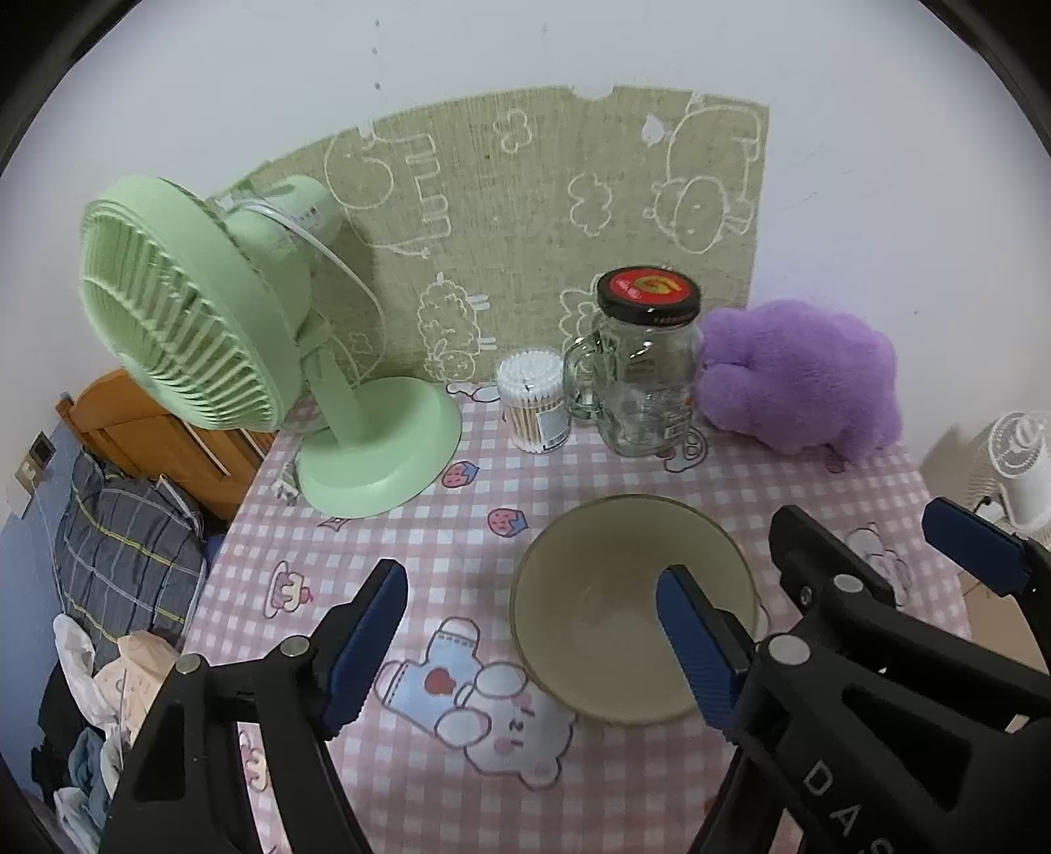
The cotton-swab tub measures 5.1cm across.
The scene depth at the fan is 16.4cm.
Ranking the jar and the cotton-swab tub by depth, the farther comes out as the cotton-swab tub.
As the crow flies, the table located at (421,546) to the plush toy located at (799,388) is 33.1cm.
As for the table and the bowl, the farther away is the table.
